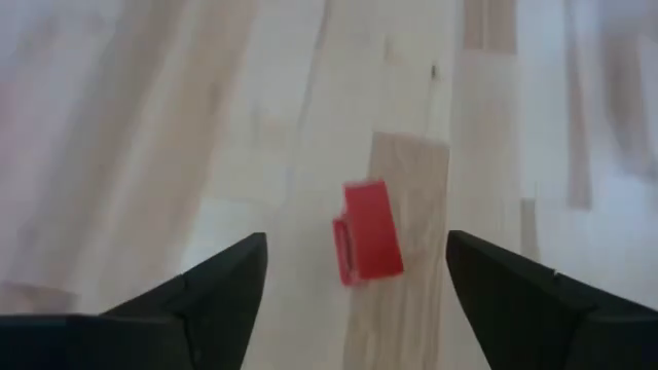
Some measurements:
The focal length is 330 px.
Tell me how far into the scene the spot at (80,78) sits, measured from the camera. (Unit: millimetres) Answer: about 203 mm
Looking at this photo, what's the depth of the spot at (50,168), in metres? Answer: about 0.185 m
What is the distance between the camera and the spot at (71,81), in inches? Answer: about 7.9 in
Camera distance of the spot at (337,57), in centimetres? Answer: about 22.2 cm
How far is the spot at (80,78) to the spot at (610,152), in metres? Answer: about 0.340 m
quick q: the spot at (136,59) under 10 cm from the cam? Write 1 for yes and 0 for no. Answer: 0
